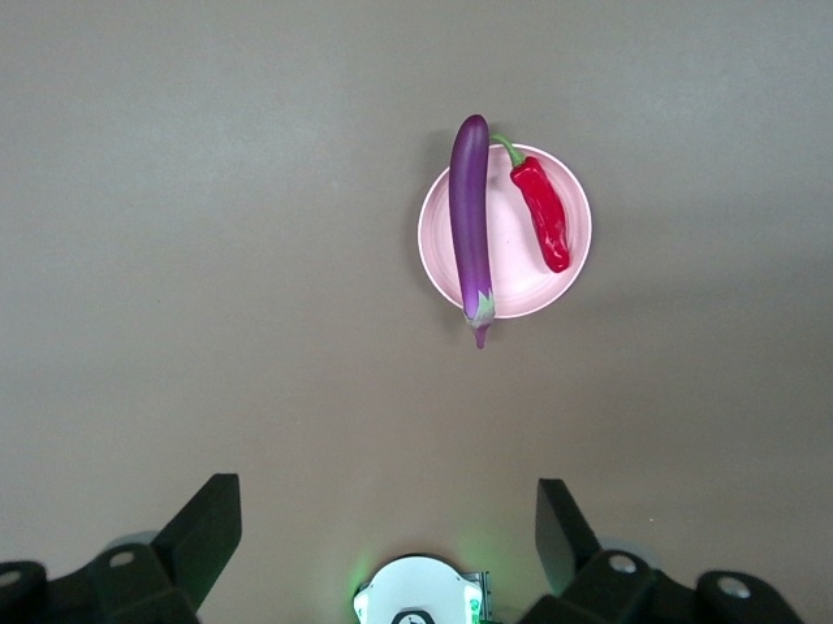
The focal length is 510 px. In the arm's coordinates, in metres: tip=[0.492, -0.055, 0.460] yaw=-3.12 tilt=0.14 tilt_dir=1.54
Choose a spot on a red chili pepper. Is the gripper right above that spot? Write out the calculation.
Red chili pepper: at (527, 174)
Going straight down, the gripper lands at: (414, 280)
Gap right in the image ≈ 0.125 m
Gap up in the image ≈ 0.120 m
Image right, in the arm's axes = (cos(yaw), sin(yaw)) = (cos(-3.12), sin(-3.12)) = (-1.000, -0.022)
Image up, in the arm's axes = (-sin(yaw), cos(yaw)) = (0.022, -1.000)
Move = gap right × image right + gap up × image up = 0.125 × (-1.000, -0.022) + 0.120 × (0.022, -1.000) = (-0.122, -0.123) m
Goal = tip + move = (0.492, -0.055) + (-0.122, -0.123) = (0.370, -0.178) m
Length of the move = √((-0.122)² + (-0.123)²) = 0.173 m
Lined up (within 0.02 m)? 0.173 ≥ 0.02, so no
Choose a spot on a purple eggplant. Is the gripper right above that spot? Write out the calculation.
Purple eggplant: at (470, 152)
Going straight down, the gripper lands at: (414, 280)
Gap right in the image ≈ 0.061 m
Gap up in the image ≈ 0.142 m
Image right, in the arm's axes = (cos(yaw), sin(yaw)) = (cos(-3.12), sin(-3.12)) = (-1.000, -0.022)
Image up, in the arm's axes = (-sin(yaw), cos(yaw)) = (0.022, -1.000)
Move = gap right × image right + gap up × image up = 0.061 × (-1.000, -0.022) + 0.142 × (0.022, -1.000) = (-0.058, -0.143) m
Goal = tip + move = (0.492, -0.055) + (-0.058, -0.143) = (0.434, -0.198) m
Length of the move = √((-0.058)² + (-0.143)²) = 0.154 m
Lined up (within 0.02 m)? 0.154 ≥ 0.02, so no
